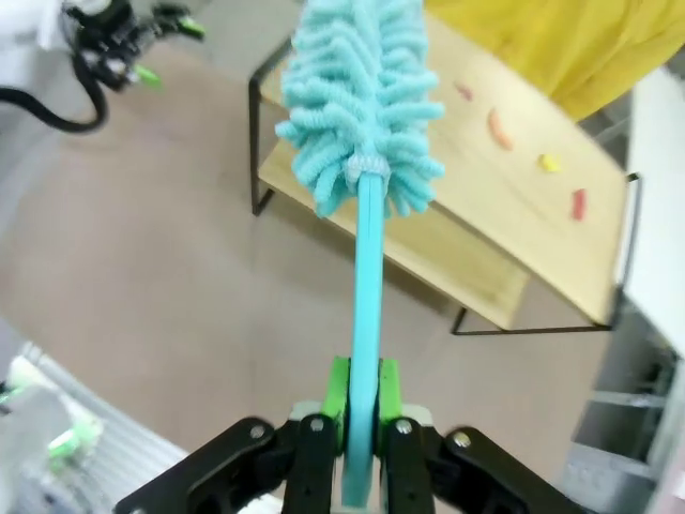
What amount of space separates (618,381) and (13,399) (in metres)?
2.098

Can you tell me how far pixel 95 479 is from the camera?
0.543 metres

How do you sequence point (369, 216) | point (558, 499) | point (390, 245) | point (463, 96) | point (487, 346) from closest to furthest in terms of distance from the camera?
point (558, 499)
point (369, 216)
point (463, 96)
point (390, 245)
point (487, 346)

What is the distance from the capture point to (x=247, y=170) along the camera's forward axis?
25.44 inches

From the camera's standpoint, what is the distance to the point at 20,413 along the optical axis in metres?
0.544

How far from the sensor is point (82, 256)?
60.1 centimetres

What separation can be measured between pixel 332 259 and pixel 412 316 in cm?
16.7

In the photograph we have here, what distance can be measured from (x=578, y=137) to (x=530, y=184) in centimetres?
8.9

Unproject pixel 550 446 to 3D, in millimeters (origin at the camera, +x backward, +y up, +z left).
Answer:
(-627, -345, -422)

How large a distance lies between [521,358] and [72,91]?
42.83 inches

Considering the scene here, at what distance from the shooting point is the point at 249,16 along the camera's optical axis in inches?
38.50

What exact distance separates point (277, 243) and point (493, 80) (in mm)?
411

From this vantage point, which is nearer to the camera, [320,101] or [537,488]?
[537,488]

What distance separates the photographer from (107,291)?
1.947 ft

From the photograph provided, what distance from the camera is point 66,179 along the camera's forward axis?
623 millimetres

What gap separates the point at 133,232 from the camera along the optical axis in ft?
2.011

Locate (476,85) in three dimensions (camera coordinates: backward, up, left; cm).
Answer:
(-32.0, 17.0, -13.3)

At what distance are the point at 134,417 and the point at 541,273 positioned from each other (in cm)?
61.9

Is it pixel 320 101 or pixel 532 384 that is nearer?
pixel 320 101

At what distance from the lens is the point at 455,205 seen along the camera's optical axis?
30.0 centimetres

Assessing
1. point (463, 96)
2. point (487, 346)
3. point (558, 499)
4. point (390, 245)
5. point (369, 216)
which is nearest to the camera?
point (558, 499)

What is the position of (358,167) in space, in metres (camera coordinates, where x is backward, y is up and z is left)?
(-0.149, 0.039, -0.009)

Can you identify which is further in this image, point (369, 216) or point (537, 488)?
point (369, 216)
